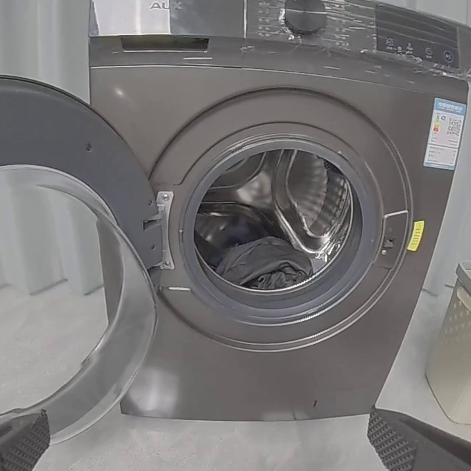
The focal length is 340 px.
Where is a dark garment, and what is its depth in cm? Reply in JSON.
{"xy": [265, 264], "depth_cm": 67.5}
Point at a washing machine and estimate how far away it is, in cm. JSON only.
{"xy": [252, 170], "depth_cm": 77.5}
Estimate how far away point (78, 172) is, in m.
0.358
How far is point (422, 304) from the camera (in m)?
1.192
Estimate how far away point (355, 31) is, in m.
0.404
